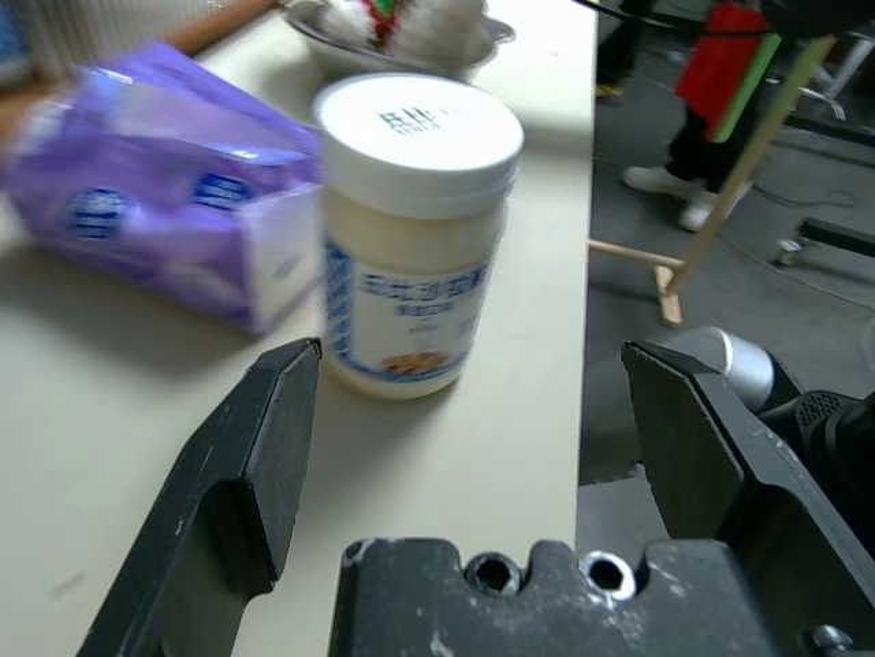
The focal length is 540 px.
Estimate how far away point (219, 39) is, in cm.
39.2
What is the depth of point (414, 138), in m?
0.137
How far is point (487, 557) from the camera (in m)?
0.062
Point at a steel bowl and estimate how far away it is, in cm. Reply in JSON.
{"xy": [352, 59], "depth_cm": 33.8}
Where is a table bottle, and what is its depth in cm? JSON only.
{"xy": [409, 247], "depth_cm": 14.5}
